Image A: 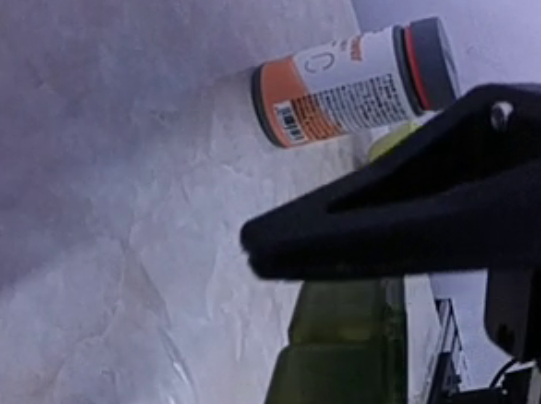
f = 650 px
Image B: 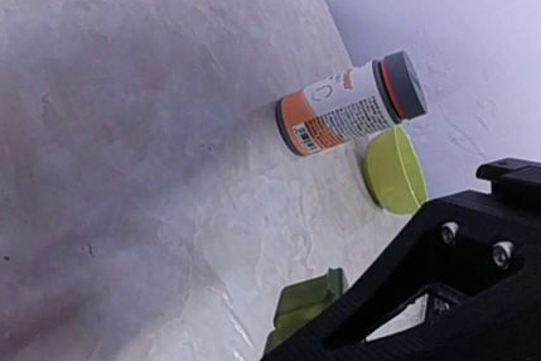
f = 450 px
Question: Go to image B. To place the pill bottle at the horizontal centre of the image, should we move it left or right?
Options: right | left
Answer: left

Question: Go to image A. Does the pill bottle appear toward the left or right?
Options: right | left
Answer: right

